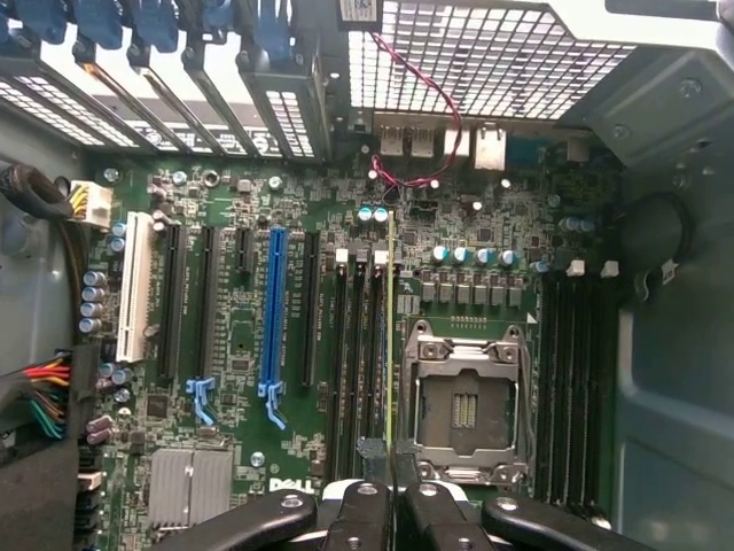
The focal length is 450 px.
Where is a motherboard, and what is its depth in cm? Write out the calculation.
Location: (241, 309)
Edges: (103, 354), (545, 341)
Span in pixels = √((545 - 103)² + (354 - 341)²) = 442 px
Real span ≈ 26.5 cm
Depth = focal length × real span / span in pixels = 450 × 26.5 / 442 = 27.0 cm
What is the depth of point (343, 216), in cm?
27.6
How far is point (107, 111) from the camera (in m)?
0.216
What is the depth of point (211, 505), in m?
0.259
